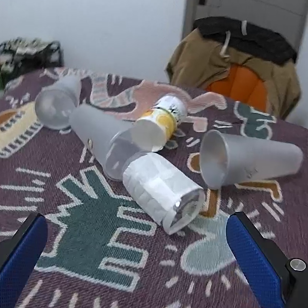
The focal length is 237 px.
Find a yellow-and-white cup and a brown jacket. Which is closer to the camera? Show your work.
Yellow-and-white cup: pixel (164, 122), depth ≈ 38.0 cm
Brown jacket: pixel (240, 59), depth ≈ 92.5 cm
Compare the depths: 38.0 < 92.5
Closer to the camera: yellow-and-white cup
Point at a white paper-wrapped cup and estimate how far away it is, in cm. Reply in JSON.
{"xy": [164, 188], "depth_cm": 26.7}
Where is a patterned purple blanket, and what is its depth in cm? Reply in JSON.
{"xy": [74, 270], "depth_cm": 24.2}
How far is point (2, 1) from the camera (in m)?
1.677
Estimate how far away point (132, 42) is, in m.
1.701
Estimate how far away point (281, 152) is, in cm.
33.9
